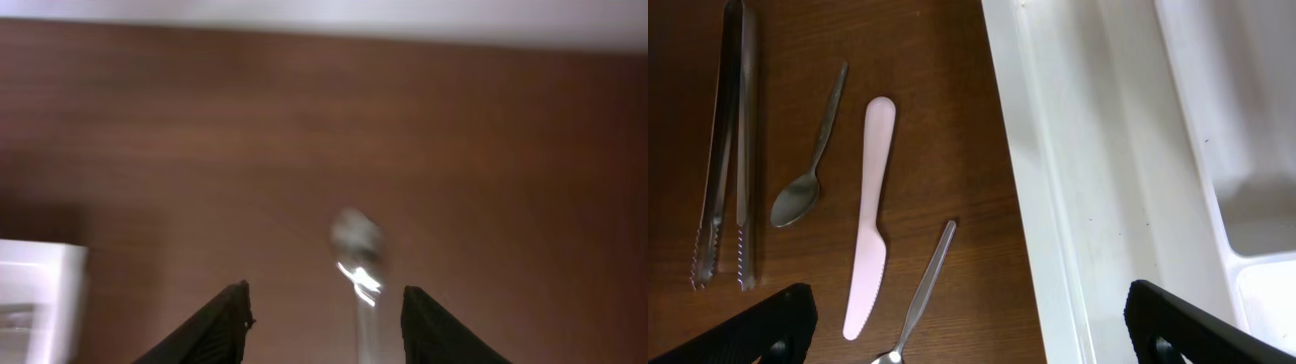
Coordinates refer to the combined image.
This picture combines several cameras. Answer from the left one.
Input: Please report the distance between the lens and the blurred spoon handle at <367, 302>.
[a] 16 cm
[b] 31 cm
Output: b
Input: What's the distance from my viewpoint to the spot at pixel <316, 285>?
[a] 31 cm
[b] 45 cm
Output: a
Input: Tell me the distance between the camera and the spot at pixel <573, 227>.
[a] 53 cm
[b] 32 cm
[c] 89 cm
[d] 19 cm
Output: b
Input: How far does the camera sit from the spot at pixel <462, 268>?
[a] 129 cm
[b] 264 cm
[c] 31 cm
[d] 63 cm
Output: c
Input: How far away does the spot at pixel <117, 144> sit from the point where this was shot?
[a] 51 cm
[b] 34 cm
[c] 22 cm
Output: b
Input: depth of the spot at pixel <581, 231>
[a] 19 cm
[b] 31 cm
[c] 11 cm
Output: b
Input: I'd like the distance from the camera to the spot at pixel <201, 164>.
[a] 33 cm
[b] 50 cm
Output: a
